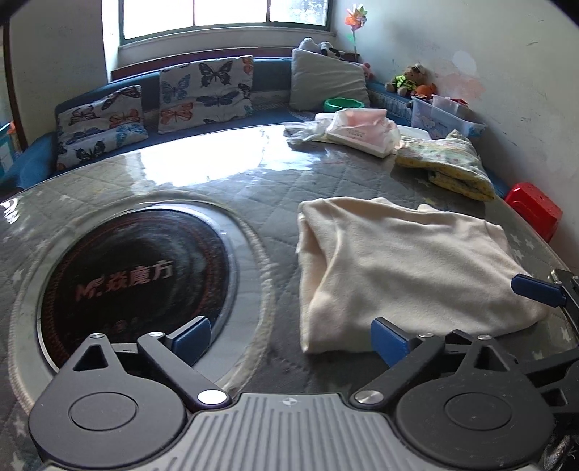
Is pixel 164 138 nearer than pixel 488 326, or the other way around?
pixel 488 326

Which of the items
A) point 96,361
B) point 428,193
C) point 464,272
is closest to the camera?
point 96,361

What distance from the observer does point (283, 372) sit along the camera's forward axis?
17.8 centimetres

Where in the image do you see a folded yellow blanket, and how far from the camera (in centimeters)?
[449,167], 36.4 centimeters

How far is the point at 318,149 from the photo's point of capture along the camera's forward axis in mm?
445

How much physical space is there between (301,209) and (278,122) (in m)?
1.408

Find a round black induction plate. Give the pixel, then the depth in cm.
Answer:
(133, 275), 23.8 cm

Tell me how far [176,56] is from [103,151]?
0.955 metres

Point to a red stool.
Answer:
[532,210]

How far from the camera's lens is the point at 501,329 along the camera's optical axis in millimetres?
189

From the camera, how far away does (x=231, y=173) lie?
374mm

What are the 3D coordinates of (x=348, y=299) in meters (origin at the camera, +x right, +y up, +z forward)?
(0.042, -0.033, 0.194)

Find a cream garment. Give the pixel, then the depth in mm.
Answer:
(398,268), 221 mm

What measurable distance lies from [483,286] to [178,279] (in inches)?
11.49

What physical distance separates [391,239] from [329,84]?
1786mm

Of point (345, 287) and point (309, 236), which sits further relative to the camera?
point (309, 236)

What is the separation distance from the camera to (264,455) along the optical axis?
0.042 m

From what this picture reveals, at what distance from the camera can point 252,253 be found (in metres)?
0.263

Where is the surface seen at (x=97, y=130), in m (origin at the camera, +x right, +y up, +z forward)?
(-1.162, 0.742, 1.177)

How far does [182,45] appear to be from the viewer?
163.3cm

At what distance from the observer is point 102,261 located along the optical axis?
0.247 m
